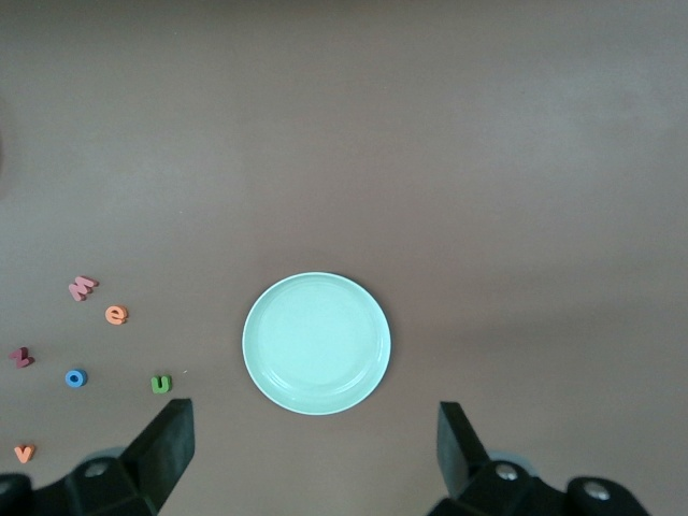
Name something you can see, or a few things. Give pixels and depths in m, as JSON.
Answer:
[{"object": "green plate", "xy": [315, 342], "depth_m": 0.574}]

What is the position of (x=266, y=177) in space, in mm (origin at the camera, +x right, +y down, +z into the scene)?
(-106, -108, 550)

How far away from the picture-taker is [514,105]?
0.539 meters

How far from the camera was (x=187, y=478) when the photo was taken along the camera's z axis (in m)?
0.606

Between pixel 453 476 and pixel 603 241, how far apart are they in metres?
0.546

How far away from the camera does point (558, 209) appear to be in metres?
0.556

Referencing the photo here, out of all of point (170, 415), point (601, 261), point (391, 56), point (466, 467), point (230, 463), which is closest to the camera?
point (466, 467)

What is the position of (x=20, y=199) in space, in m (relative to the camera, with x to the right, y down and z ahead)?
(-0.437, -0.081, 0.552)

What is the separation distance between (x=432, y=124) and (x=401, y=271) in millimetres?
198

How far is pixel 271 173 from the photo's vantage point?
1.801ft

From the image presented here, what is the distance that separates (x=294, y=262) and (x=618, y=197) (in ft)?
1.463

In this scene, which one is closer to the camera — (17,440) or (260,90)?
(260,90)

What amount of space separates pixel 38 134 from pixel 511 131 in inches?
24.47

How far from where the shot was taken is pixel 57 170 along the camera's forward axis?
0.548 metres

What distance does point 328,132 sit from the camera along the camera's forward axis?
1.780ft

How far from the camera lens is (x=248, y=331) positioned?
556 millimetres

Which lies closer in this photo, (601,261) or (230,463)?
(601,261)

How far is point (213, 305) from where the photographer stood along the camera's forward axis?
572 millimetres
